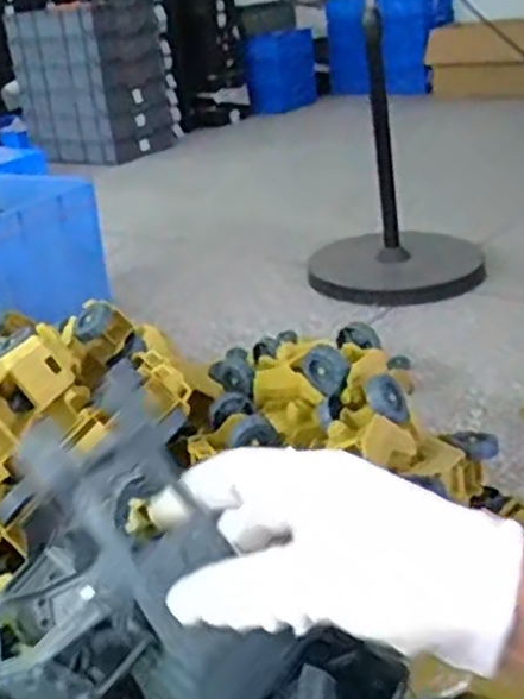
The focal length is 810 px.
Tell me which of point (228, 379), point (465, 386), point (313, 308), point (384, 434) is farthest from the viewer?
point (313, 308)

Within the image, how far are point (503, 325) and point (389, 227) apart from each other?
1.061 feet

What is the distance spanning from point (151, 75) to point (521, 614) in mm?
2713

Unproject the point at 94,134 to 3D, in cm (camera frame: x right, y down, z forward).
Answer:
(-59.3, -75.8, 278.3)

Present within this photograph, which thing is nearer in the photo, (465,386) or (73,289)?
(465,386)

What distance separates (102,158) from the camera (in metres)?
2.837

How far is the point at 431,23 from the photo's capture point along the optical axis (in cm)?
259.8

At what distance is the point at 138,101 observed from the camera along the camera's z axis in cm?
275.3

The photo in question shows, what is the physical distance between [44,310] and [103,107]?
4.578ft

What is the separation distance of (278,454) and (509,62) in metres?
2.216

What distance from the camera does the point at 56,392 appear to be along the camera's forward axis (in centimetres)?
65.8

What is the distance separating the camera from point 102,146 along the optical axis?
9.197 feet

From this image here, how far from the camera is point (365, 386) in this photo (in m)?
0.622

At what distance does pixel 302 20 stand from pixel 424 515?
2699 millimetres

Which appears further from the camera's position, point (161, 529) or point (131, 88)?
point (131, 88)

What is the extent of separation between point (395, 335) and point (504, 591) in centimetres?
120.1

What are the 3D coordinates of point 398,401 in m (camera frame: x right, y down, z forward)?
(0.100, 0.037, 0.607)

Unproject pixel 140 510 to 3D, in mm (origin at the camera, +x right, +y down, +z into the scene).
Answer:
(-49, 65, 334)

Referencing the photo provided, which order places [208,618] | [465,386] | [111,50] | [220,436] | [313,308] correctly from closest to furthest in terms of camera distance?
[208,618] < [220,436] < [465,386] < [313,308] < [111,50]

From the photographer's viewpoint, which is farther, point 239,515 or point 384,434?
point 384,434

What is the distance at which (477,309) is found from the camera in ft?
4.788

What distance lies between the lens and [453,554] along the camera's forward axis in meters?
0.304

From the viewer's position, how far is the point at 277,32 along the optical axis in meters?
2.702
